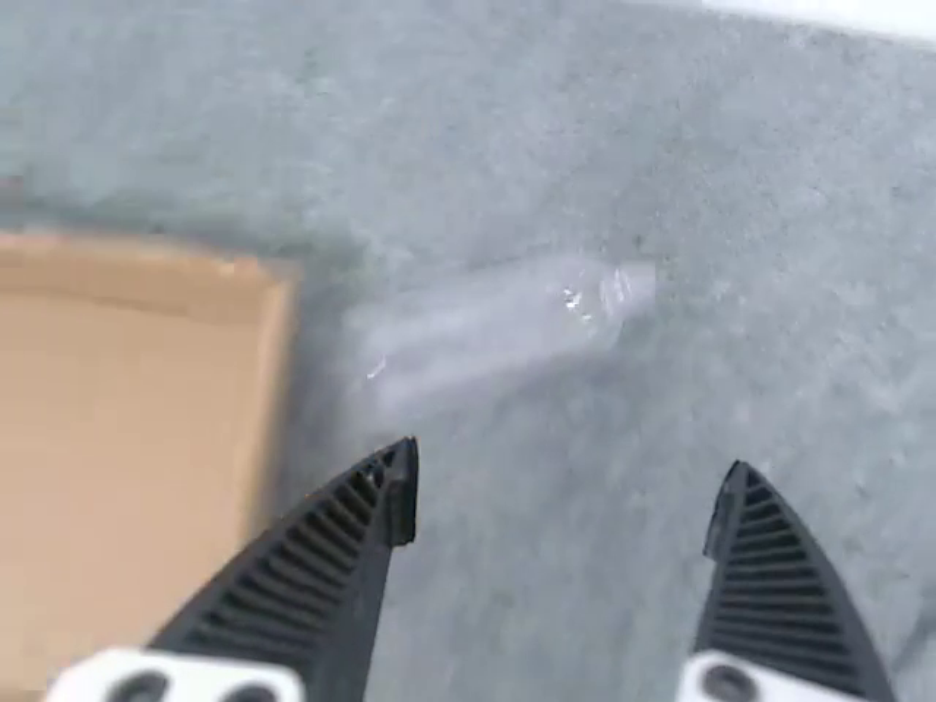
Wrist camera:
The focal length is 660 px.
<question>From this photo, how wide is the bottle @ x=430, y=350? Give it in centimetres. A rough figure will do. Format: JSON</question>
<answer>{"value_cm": 5}</answer>
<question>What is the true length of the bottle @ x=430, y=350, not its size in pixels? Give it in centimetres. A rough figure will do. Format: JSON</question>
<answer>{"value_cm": 13}</answer>
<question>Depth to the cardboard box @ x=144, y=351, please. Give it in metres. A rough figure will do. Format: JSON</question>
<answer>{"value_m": 0.23}</answer>
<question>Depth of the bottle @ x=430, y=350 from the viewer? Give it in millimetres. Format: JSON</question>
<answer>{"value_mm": 246}</answer>
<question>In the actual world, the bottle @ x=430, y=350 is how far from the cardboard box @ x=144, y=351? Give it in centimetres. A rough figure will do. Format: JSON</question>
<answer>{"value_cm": 10}</answer>
